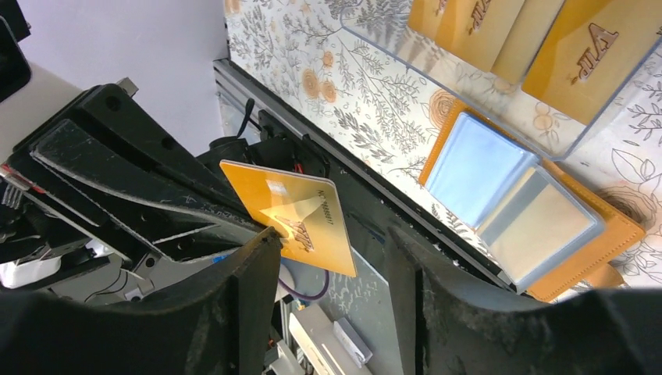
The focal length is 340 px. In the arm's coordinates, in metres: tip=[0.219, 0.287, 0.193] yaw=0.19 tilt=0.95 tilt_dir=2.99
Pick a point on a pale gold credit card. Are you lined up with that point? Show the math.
Pale gold credit card: pixel (603, 35)
Going straight down, the gripper lands at: (339, 229)
Error right in the image: about 0.021 m
Error up in the image: about 0.065 m
Image right, in the arm's axes = (cos(yaw), sin(yaw)) = (cos(0.19), sin(0.19)) = (0.982, 0.189)
Image up, in the arm's axes = (-sin(yaw), cos(yaw)) = (-0.189, 0.982)
Move = error right * image right + error up * image up = 0.021 * (0.982, 0.189) + 0.065 * (-0.189, 0.982) = (0.008, 0.068) m
New position = tip + move = (0.219, 0.287) + (0.008, 0.068) = (0.227, 0.355) m
Distance to move = sqrt(0.008^2 + 0.068^2) = 0.068 m
Lined up (within 0.02 m)? 0.068 >= 0.02, so no
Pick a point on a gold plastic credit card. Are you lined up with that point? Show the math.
Gold plastic credit card: pixel (290, 201)
Going straight down, the gripper lands at: (339, 229)
Error right in the image: about -0.017 m
Error up in the image: about 0.012 m
Image right, in the arm's axes = (cos(yaw), sin(yaw)) = (cos(0.19), sin(0.19)) = (0.982, 0.189)
Image up, in the arm's axes = (-sin(yaw), cos(yaw)) = (-0.189, 0.982)
Move = error right * image right + error up * image up = -0.017 * (0.982, 0.189) + 0.012 * (-0.189, 0.982) = (-0.019, 0.009) m
New position = tip + move = (0.219, 0.287) + (-0.019, 0.009) = (0.200, 0.296) m
Distance to move = sqrt((-0.019)^2 + 0.009^2) = 0.021 m
Lined up (within 0.02 m)? 0.021 >= 0.02, so no
